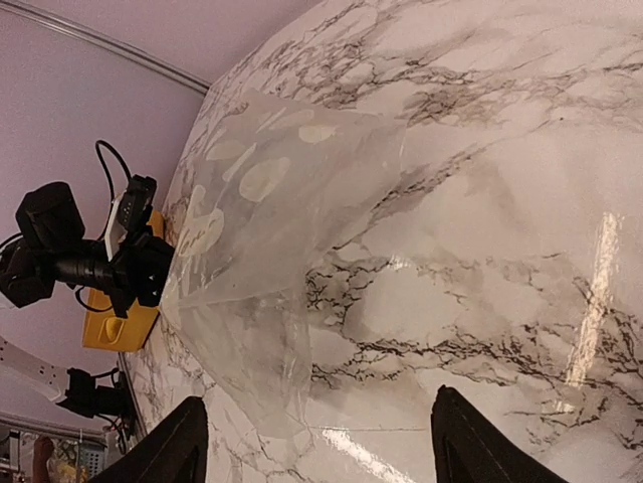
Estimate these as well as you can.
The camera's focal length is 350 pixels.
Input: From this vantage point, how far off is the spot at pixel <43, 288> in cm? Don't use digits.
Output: Thirty-three centimetres
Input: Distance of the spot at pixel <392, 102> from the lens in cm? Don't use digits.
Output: Twenty-four centimetres
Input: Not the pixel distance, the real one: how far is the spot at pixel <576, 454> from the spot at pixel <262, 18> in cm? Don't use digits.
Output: Sixty-seven centimetres
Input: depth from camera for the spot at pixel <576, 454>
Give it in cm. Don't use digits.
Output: Nine centimetres
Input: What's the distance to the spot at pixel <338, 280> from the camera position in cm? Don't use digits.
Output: Twenty-three centimetres
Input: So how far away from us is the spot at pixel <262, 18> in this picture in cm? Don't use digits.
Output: Fifty-two centimetres
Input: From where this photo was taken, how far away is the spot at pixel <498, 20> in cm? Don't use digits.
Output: Eighteen centimetres
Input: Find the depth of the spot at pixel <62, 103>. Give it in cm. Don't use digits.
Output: Sixty-five centimetres
